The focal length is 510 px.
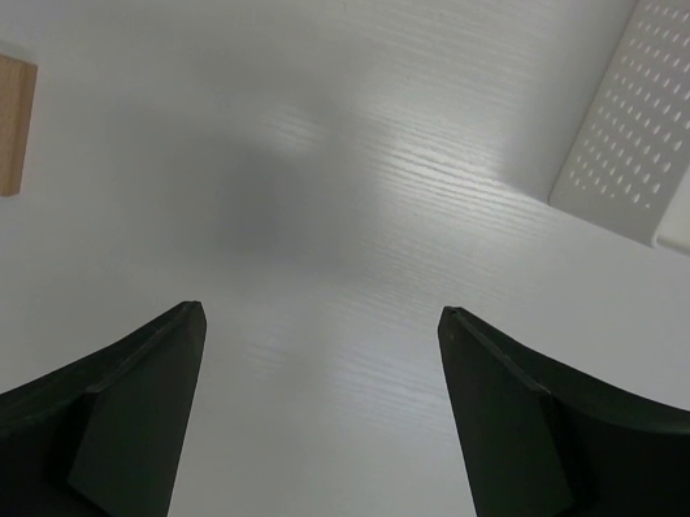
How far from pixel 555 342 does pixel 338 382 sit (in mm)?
136

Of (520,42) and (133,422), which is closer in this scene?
(133,422)

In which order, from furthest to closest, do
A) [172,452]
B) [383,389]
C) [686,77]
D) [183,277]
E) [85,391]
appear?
[383,389], [183,277], [686,77], [172,452], [85,391]

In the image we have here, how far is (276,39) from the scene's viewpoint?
0.269 m

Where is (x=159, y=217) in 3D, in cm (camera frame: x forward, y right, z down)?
(29.2, -10.8, -2.4)

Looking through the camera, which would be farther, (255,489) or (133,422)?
(255,489)

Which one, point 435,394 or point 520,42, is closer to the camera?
point 520,42

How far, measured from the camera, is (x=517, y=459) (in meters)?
0.091

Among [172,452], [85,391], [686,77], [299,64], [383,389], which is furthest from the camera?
[383,389]

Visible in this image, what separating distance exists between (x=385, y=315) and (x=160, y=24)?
0.677 ft

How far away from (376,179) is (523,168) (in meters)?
0.083

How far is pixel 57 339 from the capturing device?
1.016 ft

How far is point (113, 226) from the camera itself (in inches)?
11.51

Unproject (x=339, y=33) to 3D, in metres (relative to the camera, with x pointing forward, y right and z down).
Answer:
(0.269, -0.003, -0.120)

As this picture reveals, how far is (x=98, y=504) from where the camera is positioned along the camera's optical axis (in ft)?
0.264

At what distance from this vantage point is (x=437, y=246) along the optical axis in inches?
11.84

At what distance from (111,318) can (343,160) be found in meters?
0.170

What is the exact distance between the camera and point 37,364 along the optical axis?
314mm

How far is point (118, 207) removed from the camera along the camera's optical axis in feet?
0.950

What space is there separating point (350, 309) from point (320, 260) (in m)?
0.036

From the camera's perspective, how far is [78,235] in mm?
293

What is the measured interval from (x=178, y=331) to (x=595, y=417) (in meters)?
0.091

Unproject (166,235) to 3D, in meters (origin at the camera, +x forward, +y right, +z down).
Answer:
(0.295, -0.104, -0.013)
